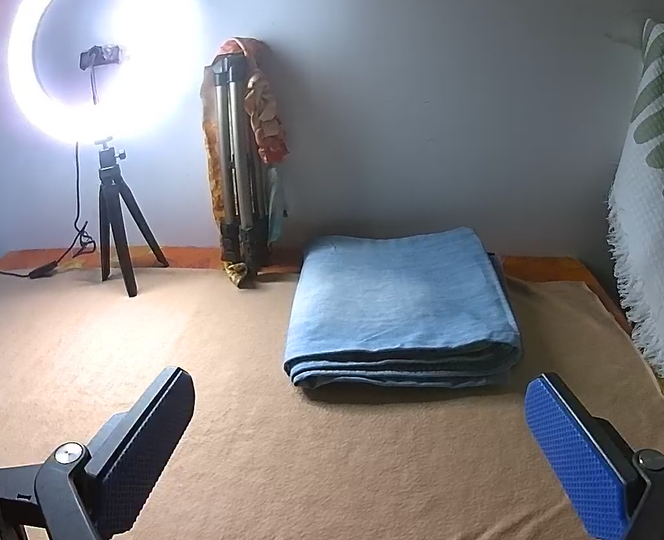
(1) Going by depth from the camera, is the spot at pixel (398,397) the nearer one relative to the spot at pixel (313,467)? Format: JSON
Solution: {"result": false}
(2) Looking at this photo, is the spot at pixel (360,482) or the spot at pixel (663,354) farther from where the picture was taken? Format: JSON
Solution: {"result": "spot at pixel (663,354)"}
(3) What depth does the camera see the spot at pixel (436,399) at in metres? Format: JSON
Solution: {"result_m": 0.349}
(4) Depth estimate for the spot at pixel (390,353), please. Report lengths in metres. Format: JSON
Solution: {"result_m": 0.355}
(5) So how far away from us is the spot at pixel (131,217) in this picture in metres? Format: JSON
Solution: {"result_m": 0.565}
